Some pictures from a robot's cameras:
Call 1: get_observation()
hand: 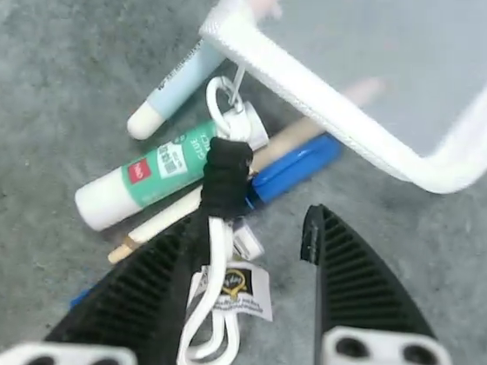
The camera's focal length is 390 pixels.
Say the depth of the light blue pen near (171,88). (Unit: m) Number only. 0.153
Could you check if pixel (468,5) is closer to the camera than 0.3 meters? yep
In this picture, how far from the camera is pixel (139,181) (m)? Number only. 0.160
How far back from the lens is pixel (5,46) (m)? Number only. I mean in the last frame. 0.156
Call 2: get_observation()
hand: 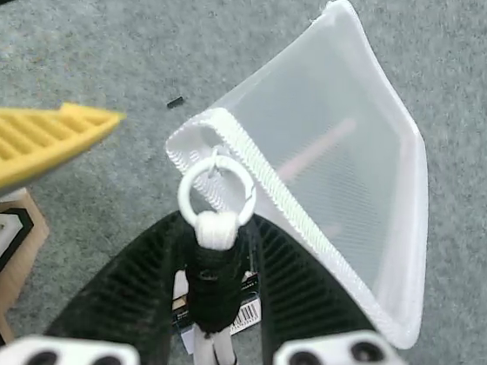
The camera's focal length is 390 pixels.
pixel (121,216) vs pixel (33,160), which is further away pixel (121,216)
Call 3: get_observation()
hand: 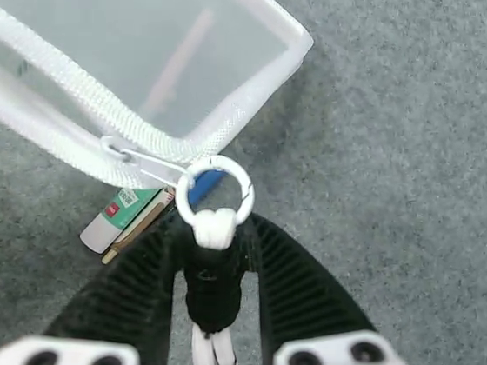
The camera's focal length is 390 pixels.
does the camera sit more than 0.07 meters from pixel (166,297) yep
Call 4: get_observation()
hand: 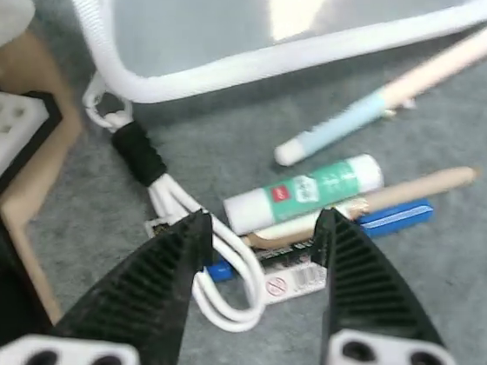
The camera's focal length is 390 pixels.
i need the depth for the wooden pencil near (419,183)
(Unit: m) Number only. 0.219
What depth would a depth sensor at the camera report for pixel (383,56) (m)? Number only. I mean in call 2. 0.317
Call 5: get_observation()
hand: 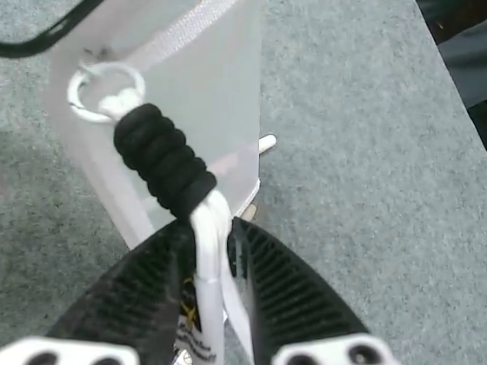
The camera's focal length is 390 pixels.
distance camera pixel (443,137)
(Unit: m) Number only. 0.467
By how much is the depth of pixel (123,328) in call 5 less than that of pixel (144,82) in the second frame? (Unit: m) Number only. 0.202
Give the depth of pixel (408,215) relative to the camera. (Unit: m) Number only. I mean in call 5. 0.423
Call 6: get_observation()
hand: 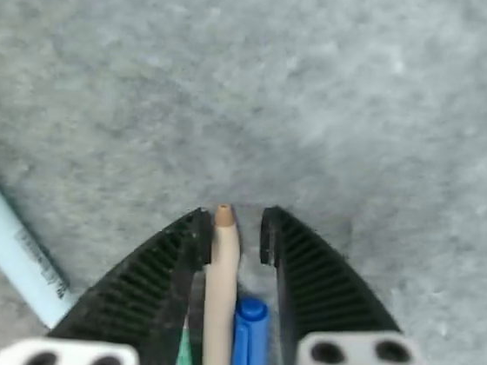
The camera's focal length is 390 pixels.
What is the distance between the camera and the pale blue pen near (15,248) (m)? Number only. 0.126
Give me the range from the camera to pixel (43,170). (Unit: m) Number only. 0.123
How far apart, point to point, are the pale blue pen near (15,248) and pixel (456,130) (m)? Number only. 0.139
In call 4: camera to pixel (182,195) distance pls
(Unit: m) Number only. 0.203
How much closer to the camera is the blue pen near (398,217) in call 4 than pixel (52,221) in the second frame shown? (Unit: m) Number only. 0.061
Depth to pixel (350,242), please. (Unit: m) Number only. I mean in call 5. 0.387
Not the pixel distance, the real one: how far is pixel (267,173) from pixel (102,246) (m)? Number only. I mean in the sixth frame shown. 0.062
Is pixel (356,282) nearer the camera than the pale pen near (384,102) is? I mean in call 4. yep
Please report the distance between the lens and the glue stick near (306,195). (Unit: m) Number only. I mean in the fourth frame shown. 0.205
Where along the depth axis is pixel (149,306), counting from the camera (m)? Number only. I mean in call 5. 0.092
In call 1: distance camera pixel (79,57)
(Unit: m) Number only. 0.159
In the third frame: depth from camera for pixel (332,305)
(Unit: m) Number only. 0.091
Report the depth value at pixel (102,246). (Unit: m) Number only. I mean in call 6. 0.134
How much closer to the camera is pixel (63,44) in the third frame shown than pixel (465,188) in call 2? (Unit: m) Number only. 0.047
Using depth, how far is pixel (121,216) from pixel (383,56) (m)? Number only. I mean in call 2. 0.238
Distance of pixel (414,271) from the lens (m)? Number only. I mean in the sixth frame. 0.134
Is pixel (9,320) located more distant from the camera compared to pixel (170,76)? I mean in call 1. yep
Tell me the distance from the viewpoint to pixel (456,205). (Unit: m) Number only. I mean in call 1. 0.187
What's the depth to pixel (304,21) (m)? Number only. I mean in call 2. 0.307
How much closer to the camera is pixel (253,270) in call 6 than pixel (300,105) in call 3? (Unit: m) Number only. 0.164
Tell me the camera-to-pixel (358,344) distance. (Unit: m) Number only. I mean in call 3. 0.078
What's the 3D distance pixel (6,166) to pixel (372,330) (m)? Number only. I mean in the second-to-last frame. 0.343
